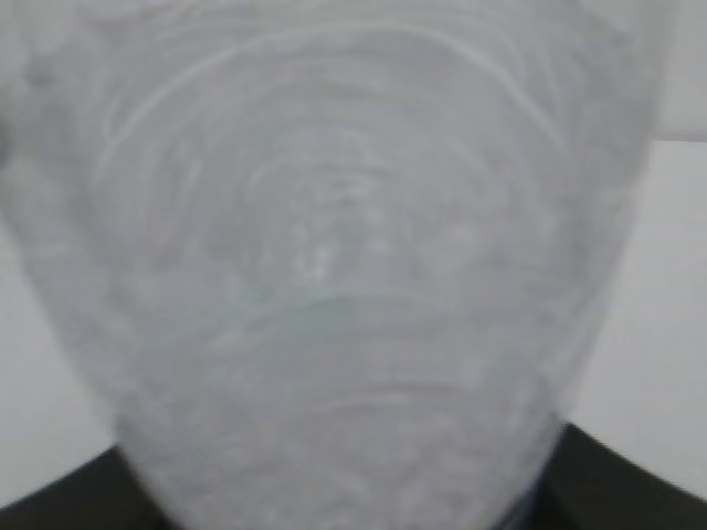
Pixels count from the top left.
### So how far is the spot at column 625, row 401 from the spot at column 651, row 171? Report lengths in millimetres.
Around 220mm.

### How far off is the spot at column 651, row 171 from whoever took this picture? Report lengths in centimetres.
I'd say 41.4cm.

